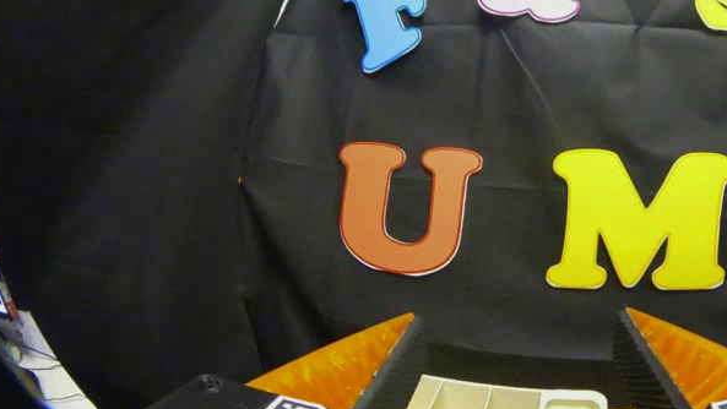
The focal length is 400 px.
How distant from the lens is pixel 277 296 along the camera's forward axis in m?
0.895

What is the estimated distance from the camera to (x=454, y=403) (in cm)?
54.4

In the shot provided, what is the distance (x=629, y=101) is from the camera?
518 mm

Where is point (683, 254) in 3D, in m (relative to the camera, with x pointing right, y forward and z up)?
(0.510, 0.478, -0.118)

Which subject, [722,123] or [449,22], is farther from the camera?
[449,22]

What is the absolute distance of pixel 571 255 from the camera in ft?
1.899

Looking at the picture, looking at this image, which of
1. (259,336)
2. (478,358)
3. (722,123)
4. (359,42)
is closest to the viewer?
(722,123)

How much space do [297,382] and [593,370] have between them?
0.696 m

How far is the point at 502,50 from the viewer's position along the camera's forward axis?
647mm

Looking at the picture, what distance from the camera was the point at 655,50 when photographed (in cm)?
49.0

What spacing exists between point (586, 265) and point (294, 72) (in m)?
0.759

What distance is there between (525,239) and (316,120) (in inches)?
19.95

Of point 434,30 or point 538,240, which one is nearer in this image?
point 538,240

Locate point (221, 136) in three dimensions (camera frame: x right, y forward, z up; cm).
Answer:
(-34.2, 85.2, 15.5)

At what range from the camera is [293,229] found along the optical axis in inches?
33.23

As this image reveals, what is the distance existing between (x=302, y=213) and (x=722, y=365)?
798 millimetres

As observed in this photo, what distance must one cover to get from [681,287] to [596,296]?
15.5 centimetres

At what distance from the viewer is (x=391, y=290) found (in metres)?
0.751

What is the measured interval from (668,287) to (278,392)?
66.9 cm

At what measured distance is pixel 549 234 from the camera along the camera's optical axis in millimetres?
599

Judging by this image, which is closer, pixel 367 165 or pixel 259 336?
pixel 367 165

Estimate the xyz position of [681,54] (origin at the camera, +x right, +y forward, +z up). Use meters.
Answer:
(0.538, 0.461, 0.301)

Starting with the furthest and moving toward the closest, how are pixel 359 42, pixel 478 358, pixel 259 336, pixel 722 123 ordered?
pixel 259 336, pixel 359 42, pixel 478 358, pixel 722 123
